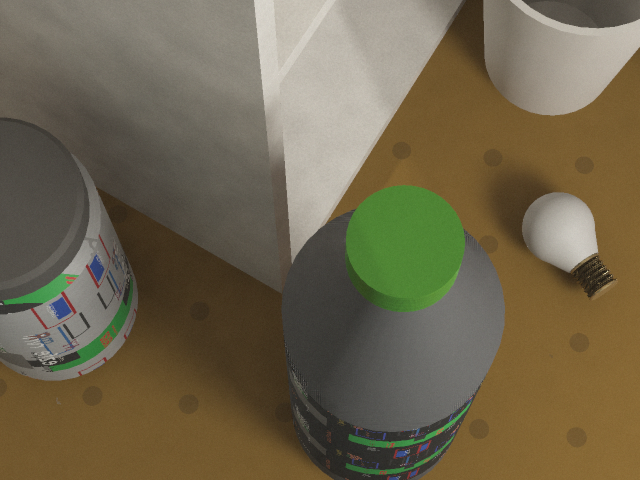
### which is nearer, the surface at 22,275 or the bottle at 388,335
The bottle at 388,335.

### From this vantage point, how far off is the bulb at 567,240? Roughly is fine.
54 cm.

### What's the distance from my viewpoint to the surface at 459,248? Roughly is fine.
35 cm.

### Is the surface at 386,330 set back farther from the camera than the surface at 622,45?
No.

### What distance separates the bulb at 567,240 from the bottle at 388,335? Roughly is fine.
19 cm.

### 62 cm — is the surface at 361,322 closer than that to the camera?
Yes.

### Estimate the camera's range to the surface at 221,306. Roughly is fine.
56 cm.

